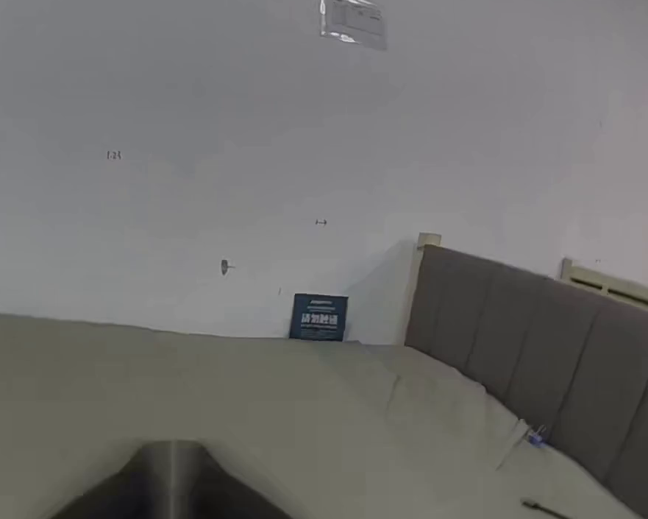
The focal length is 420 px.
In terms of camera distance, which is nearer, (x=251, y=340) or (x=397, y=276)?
(x=251, y=340)

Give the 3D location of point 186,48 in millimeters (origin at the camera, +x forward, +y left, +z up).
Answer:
(1023, 345, 592)

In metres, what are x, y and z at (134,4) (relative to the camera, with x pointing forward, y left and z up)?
(0.947, 0.473, 0.728)

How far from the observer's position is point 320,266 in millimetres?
1261

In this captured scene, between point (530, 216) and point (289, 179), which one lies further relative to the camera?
point (530, 216)

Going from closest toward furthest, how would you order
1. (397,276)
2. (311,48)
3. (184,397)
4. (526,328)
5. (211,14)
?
(184,397) → (526,328) → (211,14) → (311,48) → (397,276)

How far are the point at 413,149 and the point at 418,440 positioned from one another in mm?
906

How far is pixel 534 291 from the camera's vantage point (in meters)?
0.848

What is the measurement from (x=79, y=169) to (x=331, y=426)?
0.895 meters

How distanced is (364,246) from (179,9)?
0.885 metres

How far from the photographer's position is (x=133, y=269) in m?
1.058

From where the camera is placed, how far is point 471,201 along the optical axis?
1431 mm

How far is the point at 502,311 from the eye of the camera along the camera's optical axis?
3.037ft

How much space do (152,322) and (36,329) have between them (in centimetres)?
33.9

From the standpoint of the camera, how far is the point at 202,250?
1124 mm

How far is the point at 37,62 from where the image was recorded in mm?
869

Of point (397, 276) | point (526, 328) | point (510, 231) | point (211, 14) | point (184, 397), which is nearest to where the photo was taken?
point (184, 397)

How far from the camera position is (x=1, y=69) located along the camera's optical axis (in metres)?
0.830

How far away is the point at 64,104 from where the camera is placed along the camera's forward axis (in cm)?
91.9

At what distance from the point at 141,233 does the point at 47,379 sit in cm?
52.5

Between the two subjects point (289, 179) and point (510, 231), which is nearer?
point (289, 179)

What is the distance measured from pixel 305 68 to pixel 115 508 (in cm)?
124.6

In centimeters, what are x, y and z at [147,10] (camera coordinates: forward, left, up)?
(96.4, 44.1, 70.9)
